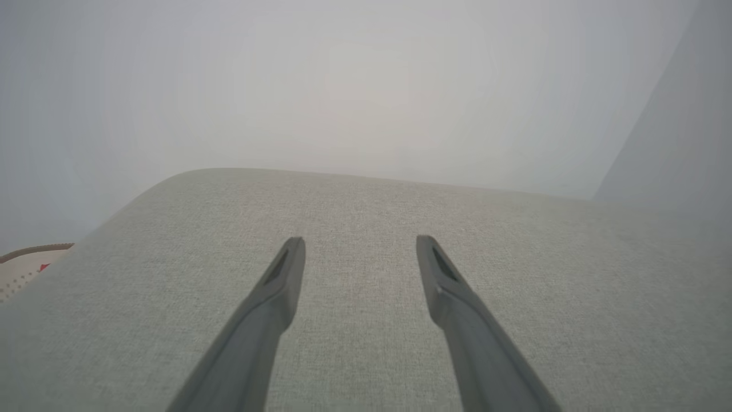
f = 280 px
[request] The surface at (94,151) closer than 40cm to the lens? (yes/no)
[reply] no
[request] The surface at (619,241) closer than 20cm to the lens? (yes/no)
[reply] no
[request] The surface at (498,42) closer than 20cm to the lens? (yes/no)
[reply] no
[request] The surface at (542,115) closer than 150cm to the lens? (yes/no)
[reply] yes
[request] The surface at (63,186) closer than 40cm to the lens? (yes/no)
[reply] no
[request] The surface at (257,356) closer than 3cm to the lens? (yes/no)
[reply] no
